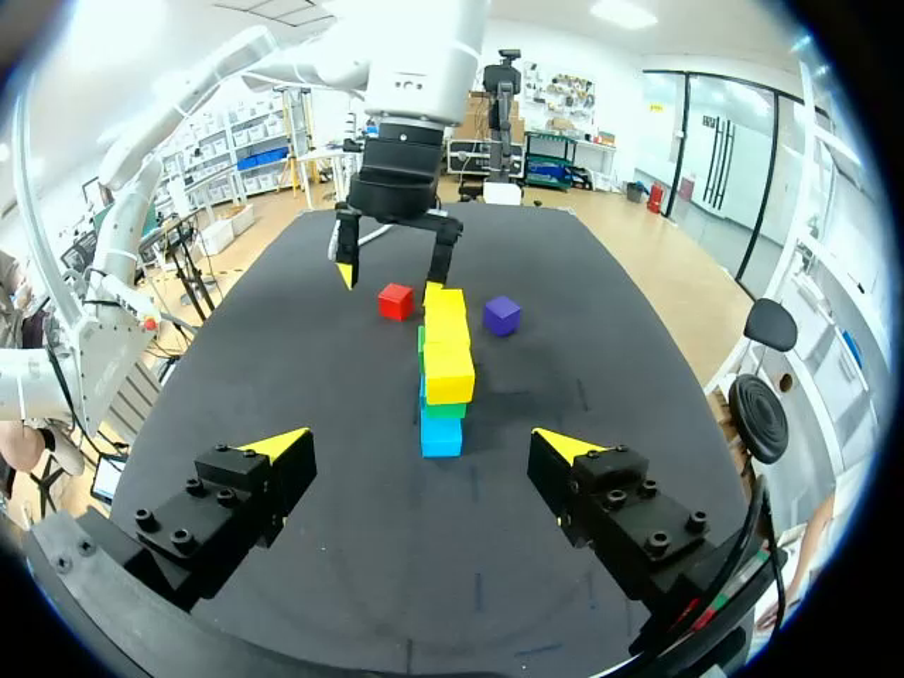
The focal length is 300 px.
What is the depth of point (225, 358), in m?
0.306
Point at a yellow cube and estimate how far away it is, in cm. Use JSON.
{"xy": [447, 360], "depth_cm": 18.9}
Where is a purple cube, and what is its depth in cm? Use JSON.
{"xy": [500, 311], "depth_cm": 32.0}
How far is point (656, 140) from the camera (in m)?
3.021
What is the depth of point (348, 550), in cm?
16.5
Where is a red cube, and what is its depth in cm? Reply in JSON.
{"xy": [397, 297], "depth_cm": 34.1}
